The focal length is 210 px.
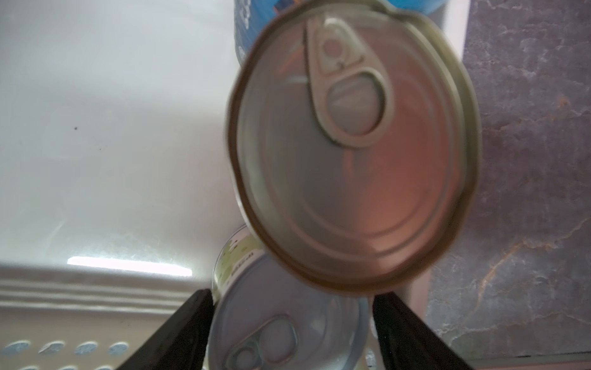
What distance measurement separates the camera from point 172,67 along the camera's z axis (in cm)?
13.7

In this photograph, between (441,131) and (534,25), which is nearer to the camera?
(441,131)

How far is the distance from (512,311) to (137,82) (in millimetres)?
384

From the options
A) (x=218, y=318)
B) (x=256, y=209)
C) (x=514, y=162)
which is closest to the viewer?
(x=256, y=209)

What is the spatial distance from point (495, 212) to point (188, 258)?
11.21 inches

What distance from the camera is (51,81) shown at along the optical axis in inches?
4.76

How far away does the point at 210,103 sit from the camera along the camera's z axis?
144mm

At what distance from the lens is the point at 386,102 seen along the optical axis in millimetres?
59

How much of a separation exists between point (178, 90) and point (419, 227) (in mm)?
153

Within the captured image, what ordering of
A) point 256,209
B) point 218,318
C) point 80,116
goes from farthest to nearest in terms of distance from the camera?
point 80,116
point 218,318
point 256,209

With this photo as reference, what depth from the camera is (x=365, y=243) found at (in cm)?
6.1

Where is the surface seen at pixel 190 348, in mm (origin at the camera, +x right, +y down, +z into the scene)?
(-39, 56, 79)

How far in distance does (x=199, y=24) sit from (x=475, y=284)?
31.6cm

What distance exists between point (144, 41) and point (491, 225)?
329mm

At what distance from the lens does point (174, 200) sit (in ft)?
0.461

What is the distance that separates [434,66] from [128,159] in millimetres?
164

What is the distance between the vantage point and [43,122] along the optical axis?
0.121 meters

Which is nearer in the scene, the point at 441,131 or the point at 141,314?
the point at 441,131

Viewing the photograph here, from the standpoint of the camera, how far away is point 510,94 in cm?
22.2

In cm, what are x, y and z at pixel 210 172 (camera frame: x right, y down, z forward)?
(-5.9, -0.8, 14.6)

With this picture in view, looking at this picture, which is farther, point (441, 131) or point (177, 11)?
point (177, 11)

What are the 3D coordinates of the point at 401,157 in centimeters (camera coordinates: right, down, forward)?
(3.1, -0.7, 6.3)

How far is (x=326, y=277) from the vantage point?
5.9cm
